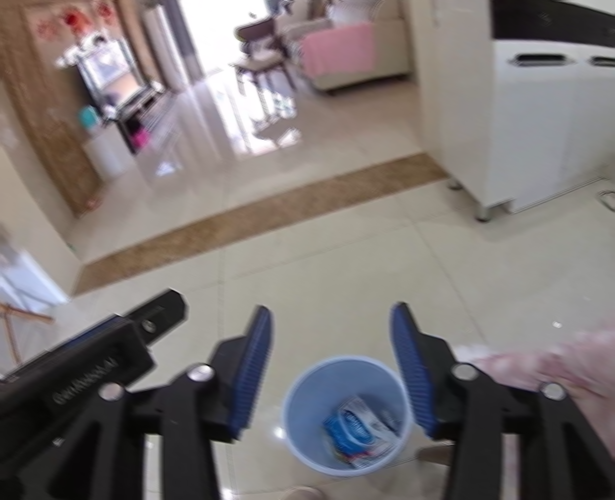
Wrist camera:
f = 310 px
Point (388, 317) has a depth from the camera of 3.0 ft.
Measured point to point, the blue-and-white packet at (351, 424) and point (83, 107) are 11.0 ft apart.
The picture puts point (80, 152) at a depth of 7.3 ft.
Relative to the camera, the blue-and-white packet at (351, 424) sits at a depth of 2.1 ft.
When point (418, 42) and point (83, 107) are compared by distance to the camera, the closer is point (418, 42).
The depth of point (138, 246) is 5.0 ft.
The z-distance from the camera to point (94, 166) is 7.9 ft.
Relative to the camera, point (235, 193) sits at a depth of 5.3 ft.
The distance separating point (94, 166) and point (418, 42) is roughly 9.4 ft.
